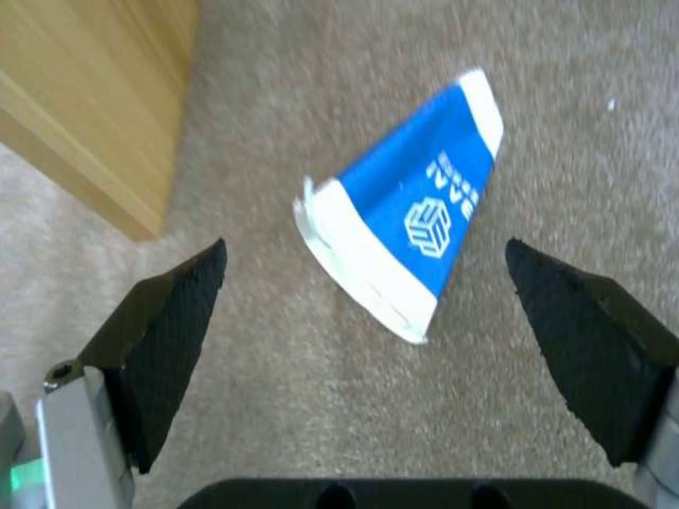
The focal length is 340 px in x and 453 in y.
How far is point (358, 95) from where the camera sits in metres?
0.271

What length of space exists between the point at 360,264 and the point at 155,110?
0.182 m

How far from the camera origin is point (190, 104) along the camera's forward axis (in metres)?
0.300

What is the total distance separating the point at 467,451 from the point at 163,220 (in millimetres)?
249

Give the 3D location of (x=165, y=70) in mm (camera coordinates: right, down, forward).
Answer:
(-141, -111, 276)

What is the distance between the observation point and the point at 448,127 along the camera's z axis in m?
0.233

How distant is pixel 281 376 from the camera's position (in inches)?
8.76

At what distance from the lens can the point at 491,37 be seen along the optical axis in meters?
0.264

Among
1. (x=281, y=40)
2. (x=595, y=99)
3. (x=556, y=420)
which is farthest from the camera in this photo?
(x=281, y=40)

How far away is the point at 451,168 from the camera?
0.229m

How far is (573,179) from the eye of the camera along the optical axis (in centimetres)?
22.3

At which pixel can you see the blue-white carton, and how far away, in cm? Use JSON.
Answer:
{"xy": [405, 212], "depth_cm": 22.3}

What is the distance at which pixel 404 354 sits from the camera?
213 millimetres

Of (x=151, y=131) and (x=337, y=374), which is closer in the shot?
(x=337, y=374)

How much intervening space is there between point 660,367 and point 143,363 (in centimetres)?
10.6

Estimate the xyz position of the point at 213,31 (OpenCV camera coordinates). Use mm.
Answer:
(-119, -156, 319)

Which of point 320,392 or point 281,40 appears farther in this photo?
point 281,40

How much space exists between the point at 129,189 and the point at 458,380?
24.1 cm
